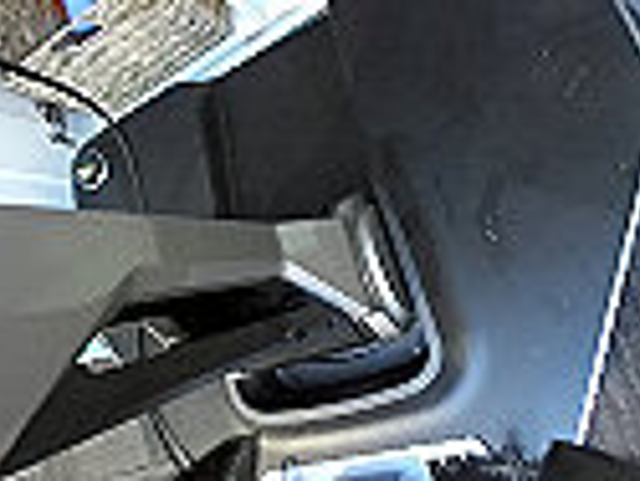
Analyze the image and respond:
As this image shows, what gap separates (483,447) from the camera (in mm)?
361

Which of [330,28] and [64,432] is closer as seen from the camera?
[64,432]

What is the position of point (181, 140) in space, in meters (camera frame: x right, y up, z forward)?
(-0.167, 0.121, 0.543)

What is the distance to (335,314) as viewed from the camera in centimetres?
29.9

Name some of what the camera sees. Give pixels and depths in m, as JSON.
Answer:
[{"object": "grey bracket", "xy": [381, 309], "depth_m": 0.335}, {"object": "woven basket", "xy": [94, 48], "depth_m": 0.650}]

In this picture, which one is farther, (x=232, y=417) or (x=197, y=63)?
(x=197, y=63)

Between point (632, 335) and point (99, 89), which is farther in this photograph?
point (99, 89)

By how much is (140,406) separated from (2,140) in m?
0.679

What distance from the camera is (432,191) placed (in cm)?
40.4

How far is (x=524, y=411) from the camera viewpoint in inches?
13.85

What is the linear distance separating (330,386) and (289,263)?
23.4cm

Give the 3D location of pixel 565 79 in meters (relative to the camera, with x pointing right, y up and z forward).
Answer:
(0.204, 0.134, 0.368)

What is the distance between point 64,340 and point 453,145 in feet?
1.158

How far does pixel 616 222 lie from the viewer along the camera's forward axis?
0.341 metres

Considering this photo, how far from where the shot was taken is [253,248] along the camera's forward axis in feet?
0.780

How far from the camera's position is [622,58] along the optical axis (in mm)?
352

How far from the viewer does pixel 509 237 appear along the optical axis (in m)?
0.372

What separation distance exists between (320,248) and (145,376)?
0.153 m
